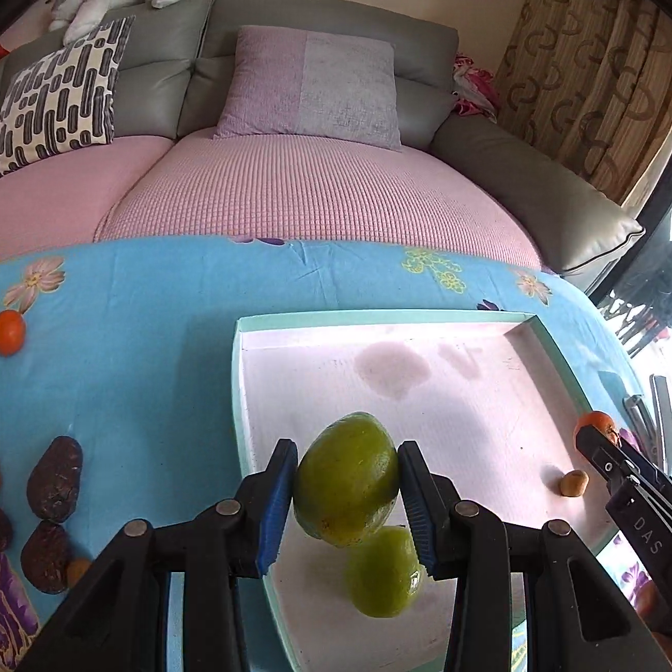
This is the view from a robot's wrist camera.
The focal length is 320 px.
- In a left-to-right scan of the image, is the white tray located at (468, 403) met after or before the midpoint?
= after
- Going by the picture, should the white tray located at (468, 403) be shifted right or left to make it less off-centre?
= left
